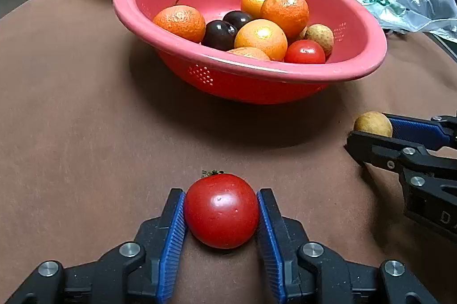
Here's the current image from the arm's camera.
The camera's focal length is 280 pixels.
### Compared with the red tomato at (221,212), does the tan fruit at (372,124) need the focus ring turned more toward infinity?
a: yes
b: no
a

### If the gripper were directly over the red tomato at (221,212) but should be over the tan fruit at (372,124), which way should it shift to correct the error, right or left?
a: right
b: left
a

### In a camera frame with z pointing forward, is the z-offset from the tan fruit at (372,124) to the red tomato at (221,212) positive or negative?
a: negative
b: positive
a

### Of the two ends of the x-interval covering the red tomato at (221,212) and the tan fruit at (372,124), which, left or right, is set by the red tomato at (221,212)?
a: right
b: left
b

